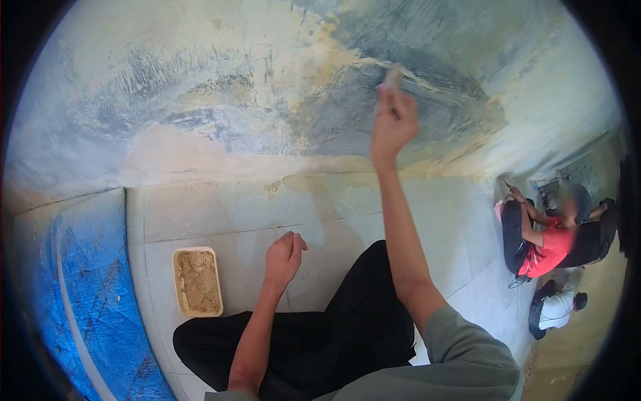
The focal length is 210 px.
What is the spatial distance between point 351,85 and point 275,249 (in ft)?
1.140

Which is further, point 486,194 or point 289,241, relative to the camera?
point 486,194

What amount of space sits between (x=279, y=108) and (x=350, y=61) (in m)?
0.149

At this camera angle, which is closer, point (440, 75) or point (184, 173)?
point (440, 75)

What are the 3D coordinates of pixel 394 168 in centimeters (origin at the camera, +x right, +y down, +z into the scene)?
(13.2, -6.3, 33.1)

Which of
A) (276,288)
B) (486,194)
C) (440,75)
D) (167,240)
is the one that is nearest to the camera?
(440,75)

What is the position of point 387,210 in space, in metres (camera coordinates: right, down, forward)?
(0.123, 0.009, 0.352)

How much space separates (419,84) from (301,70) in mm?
218

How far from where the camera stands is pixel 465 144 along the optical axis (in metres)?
0.563

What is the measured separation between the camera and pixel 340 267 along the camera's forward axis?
57.1 cm

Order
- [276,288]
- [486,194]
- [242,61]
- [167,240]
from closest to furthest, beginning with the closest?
[242,61], [276,288], [167,240], [486,194]

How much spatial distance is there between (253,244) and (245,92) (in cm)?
38.4

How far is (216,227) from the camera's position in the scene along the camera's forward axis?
1.651 ft

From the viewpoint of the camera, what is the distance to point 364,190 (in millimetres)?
678

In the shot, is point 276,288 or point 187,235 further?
point 187,235

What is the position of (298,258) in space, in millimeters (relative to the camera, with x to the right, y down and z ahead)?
(-39, 110, 412)

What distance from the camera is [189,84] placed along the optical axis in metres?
0.223

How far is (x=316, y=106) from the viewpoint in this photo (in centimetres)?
34.5

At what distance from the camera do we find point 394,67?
255 mm

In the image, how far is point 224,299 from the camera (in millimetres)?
491

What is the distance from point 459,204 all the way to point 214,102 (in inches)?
39.53

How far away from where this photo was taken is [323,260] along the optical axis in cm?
56.1

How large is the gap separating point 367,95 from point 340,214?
0.370m
